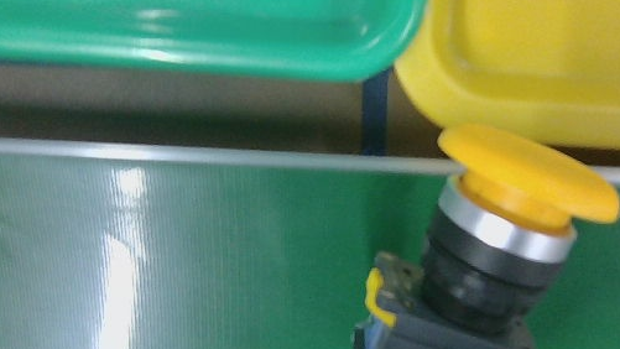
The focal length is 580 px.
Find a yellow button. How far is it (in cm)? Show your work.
Location: (521, 180)
Opposite edges: (443, 150), (617, 219)
Size in pixels = sqrt((617 - 443)^2 + (219 - 150)^2) = 187 px
Physical size: about 4.0 cm
Distance = focal length * physical size / size in pixels = 580 * 4.0 / 187 = 12.4 cm
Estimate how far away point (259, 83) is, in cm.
22.6
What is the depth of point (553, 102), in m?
0.205
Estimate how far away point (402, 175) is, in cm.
16.5
